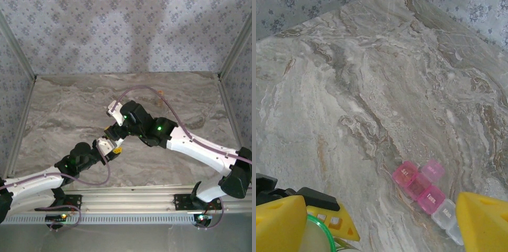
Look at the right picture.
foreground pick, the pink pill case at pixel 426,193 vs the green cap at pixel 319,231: the green cap
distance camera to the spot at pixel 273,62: 46.0 cm
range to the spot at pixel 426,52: 50.9 cm
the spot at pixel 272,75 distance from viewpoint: 44.2 cm
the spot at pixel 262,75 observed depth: 44.1 cm
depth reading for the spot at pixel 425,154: 37.9 cm
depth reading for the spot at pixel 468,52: 51.7 cm
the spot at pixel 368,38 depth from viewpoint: 51.8 cm
